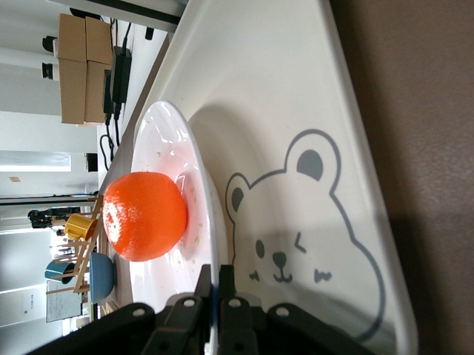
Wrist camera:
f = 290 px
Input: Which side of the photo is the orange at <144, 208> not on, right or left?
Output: Right.
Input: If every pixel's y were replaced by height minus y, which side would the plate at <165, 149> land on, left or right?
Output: Left.
